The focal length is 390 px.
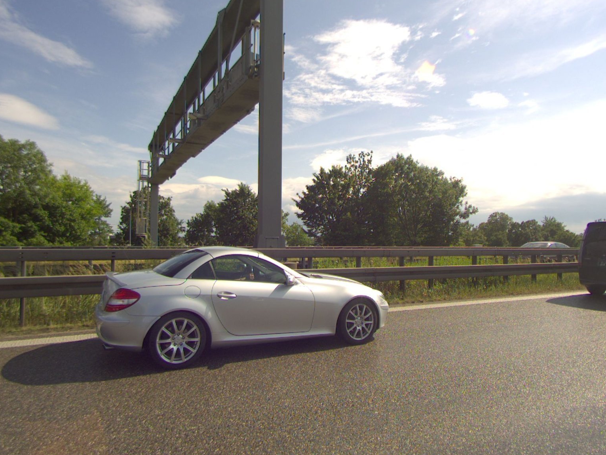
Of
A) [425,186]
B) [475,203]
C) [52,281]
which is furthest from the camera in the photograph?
[475,203]

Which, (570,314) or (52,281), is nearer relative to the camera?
(52,281)

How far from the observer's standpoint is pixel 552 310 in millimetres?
7733

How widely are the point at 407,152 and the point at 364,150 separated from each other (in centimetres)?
459

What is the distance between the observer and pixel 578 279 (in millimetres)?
10300

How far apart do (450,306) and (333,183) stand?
1188 inches

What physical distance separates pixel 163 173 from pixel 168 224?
19.3 m

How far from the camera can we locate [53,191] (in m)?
31.0

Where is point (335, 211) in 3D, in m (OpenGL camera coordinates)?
(3.19, 1.51, -38.35)

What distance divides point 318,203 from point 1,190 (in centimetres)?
2584

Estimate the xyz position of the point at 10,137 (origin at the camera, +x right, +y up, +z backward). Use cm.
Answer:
(-2257, 665, -2907)

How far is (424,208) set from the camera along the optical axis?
41039 mm

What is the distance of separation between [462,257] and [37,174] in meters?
29.6

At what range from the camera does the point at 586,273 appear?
33.3ft

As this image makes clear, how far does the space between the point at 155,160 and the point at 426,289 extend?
18.2 meters

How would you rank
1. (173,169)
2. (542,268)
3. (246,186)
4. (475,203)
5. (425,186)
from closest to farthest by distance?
(542,268) < (173,169) < (425,186) < (246,186) < (475,203)

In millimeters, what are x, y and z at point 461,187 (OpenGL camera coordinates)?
(17957, 4347, -45204)

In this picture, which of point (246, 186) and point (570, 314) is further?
point (246, 186)

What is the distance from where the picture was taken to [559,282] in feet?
39.9

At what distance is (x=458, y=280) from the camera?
35.8 feet

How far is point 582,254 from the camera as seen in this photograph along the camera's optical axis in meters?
10.1

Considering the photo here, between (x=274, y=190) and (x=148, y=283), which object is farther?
(x=274, y=190)

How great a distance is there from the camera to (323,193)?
39885mm
